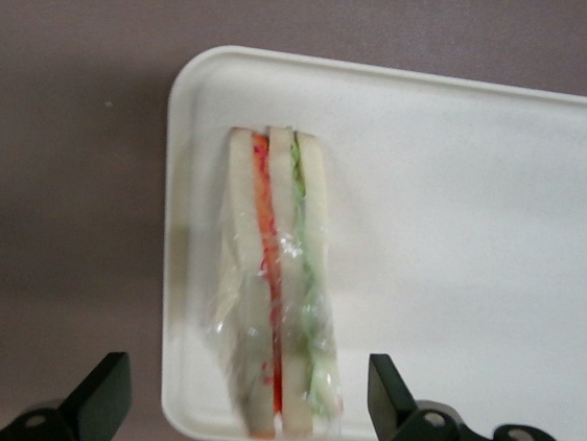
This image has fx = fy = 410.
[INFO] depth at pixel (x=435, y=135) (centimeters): 23.2
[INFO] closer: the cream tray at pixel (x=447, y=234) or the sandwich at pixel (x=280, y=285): sandwich
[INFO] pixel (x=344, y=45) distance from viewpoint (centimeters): 21.5
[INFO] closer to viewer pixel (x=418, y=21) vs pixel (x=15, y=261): pixel (x=418, y=21)
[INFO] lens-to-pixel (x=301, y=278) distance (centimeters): 20.7
